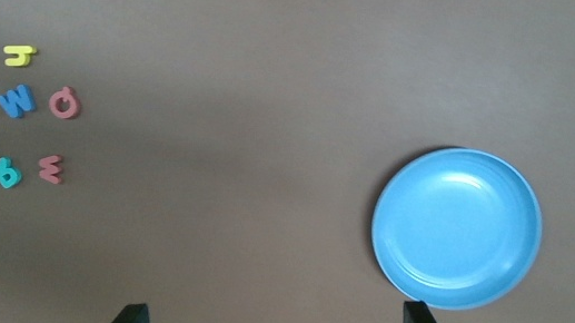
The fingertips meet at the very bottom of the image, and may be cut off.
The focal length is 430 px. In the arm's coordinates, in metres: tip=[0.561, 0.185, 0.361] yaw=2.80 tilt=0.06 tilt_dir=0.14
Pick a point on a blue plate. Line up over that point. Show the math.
Blue plate: at (457, 215)
Going straight down, the gripper lands at: (309, 157)
Error right in the image ≈ 0.180 m
Error up in the image ≈ -0.071 m
Image right, in the arm's axes = (cos(yaw), sin(yaw)) = (cos(2.80), sin(2.80)) = (-0.942, 0.335)
Image up, in the arm's axes = (-sin(yaw), cos(yaw)) = (-0.335, -0.942)
Move = error right * image right + error up * image up = 0.180 * (-0.942, 0.335) + (-0.071) * (-0.335, -0.942) = (-0.146, 0.127) m
Goal = tip + move = (0.561, 0.185) + (-0.146, 0.127) = (0.415, 0.312) m
Distance to move = sqrt((-0.146)^2 + 0.127^2) = 0.194 m
Lined up before the move (within 0.02 m)? 0.194 >= 0.02, so no
